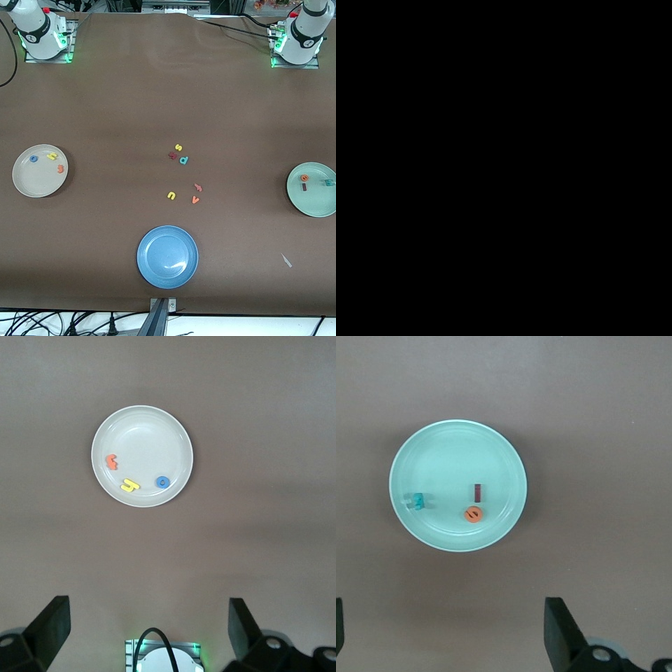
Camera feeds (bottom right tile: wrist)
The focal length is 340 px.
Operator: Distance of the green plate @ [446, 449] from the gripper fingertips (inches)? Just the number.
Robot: 13.8
